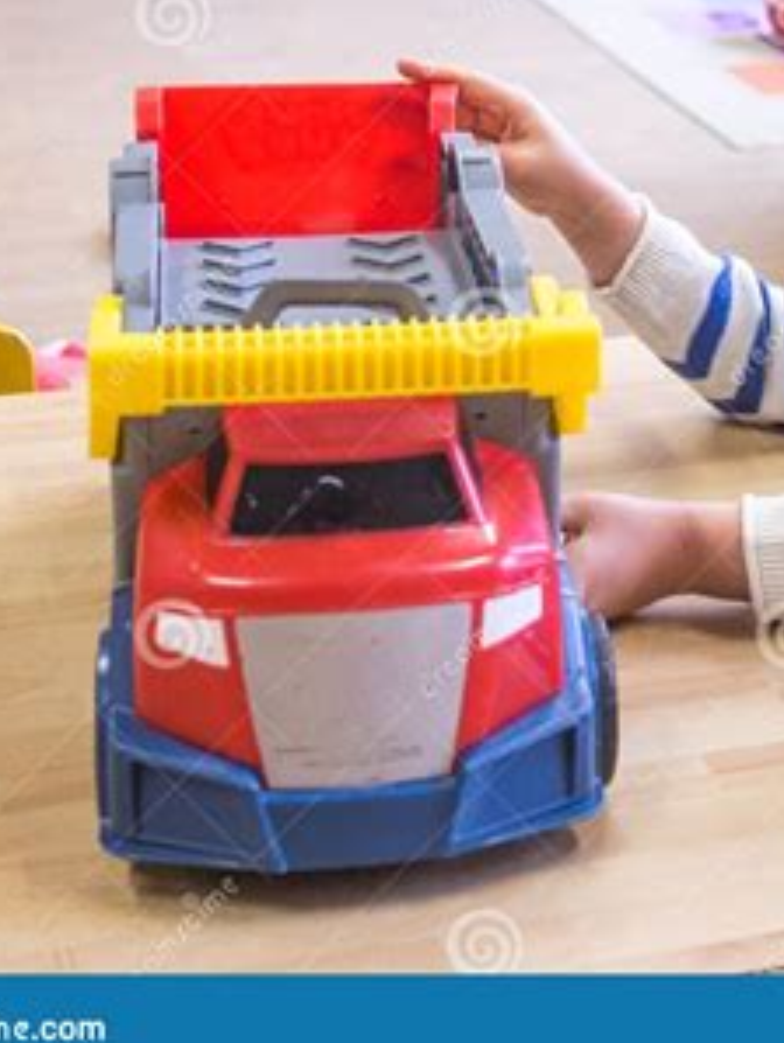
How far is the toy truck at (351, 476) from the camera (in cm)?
64.6
